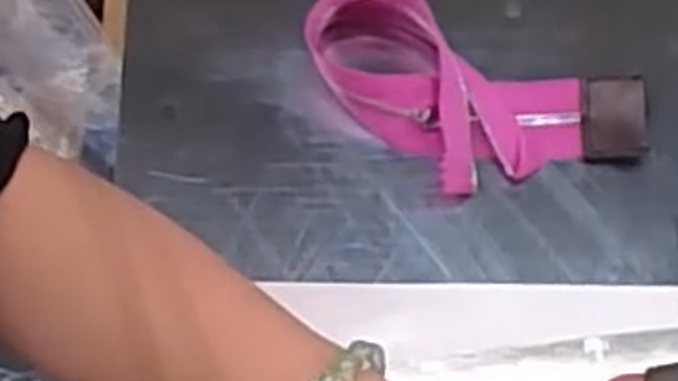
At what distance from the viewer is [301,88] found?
49.6 cm

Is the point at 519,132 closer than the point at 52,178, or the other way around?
the point at 52,178

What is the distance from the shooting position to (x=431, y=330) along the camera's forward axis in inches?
17.87

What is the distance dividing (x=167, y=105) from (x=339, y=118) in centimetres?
7.6

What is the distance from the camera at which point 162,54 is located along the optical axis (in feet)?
1.647

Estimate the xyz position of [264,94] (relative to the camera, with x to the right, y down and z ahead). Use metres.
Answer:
(-0.033, -0.042, 0.496)

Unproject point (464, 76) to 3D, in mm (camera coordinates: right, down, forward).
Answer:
(53, -49, 487)

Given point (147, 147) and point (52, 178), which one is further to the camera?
point (147, 147)

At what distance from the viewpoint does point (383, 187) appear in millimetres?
476

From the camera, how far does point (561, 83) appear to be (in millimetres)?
481

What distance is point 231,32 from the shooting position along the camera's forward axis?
1.667 feet

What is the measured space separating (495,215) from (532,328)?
0.050 m

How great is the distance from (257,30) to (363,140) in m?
0.073

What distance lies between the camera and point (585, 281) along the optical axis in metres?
0.456

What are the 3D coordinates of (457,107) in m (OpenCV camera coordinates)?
(0.048, -0.034, 0.471)

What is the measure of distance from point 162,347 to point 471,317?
130 millimetres

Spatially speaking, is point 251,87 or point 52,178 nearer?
point 52,178

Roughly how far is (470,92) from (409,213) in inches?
2.27

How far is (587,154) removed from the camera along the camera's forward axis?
479mm

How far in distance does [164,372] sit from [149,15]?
0.599 feet

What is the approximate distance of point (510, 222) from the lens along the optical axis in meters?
0.471
